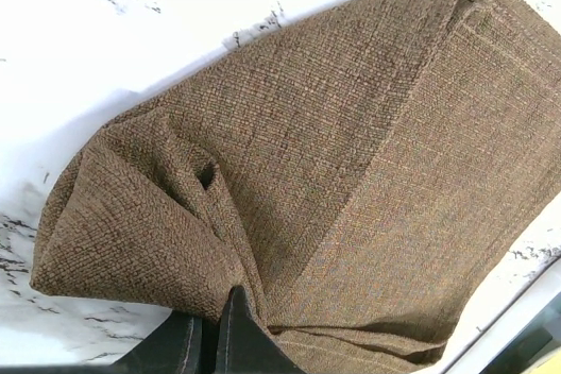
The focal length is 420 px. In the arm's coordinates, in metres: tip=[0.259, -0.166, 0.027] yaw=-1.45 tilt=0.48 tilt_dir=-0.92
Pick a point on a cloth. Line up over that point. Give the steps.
Cloth: pixel (346, 170)
Going straight down, the gripper lands at: (203, 270)
Offset right in the picture ≈ 0.051 m
Offset up in the picture ≈ 0.037 m
Picture right, in the arm's axes = (cos(yaw), sin(yaw)) = (cos(-1.45), sin(-1.45)) = (0.121, -0.993)
Picture up, in the arm's axes = (-sin(yaw), cos(yaw)) = (0.993, 0.121)
Move = offset right × picture right + offset up × picture up = 0.051 × (0.121, -0.993) + 0.037 × (0.993, 0.121) = (0.043, -0.046) m
New position = tip + move = (0.259, -0.166) + (0.043, -0.046) = (0.302, -0.212) m
Length of the move = √(0.043² + (-0.046)²) = 0.063 m
Already lined up (within 0.02 m)? 0.063 ≥ 0.02, so no
